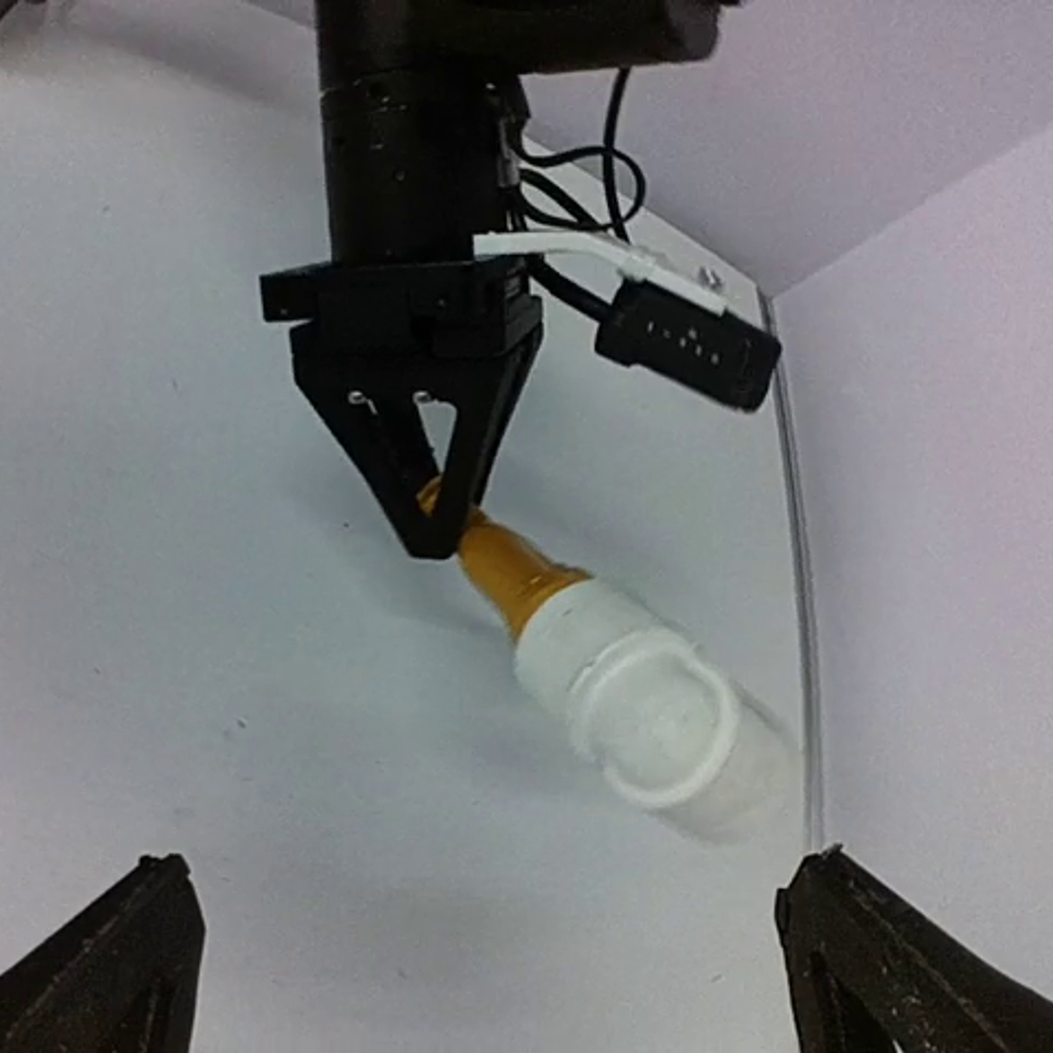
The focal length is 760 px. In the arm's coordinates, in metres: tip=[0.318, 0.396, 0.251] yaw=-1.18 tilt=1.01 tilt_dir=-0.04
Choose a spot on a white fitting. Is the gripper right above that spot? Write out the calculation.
White fitting: pixel (685, 744)
Going straight down, the gripper lands at: (170, 846)
Offset right in the image ≈ 0.067 m
Offset up in the image ≈ 0.029 m
Image right, in the arm's axes = (cos(yaw), sin(yaw)) = (cos(-1.18), sin(-1.18)) = (0.381, -0.925)
Image up, in the arm's axes = (-sin(yaw), cos(yaw)) = (0.925, 0.381)
Move = offset right · image right + offset up · image up = 0.067 · (0.381, -0.925) + 0.029 · (0.925, 0.381) = (0.052, -0.051) m
New position = tip + move = (0.318, 0.396) + (0.052, -0.051) = (0.370, 0.345) m
Length of the move = √(0.052² + (-0.051)²) = 0.073 m
Lined up (within 0.02 m)? 0.073 ≥ 0.02, so no
